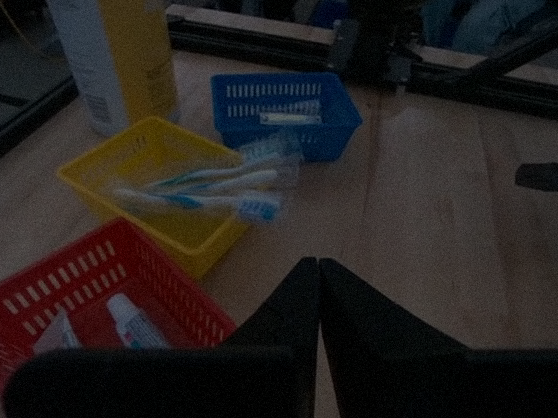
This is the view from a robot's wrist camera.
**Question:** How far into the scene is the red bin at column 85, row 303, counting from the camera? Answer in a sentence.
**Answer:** The camera is 28.4cm from the red bin at column 85, row 303.

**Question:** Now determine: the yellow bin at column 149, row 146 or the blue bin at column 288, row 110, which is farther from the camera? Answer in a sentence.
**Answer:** The blue bin is more distant.

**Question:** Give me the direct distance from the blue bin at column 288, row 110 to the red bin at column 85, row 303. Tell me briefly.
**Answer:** Around 31.8cm, point to point.

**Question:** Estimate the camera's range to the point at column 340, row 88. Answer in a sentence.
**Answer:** It's 43.7cm away.

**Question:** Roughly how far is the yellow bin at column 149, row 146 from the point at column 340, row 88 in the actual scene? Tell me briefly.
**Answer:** Straight line: 22.2cm.

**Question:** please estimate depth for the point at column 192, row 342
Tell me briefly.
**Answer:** 27.2cm.

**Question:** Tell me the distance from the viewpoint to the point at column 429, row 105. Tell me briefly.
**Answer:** Maybe 53.3cm.

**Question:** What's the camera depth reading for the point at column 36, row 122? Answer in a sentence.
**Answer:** The camera is 44.2cm from the point at column 36, row 122.

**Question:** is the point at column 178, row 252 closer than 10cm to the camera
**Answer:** No

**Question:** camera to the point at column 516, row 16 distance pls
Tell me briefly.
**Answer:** 178.7cm.

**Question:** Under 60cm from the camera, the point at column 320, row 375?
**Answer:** Yes

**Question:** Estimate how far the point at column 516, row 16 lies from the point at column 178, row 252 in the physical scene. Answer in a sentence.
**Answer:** My estimate is 217.4cm.

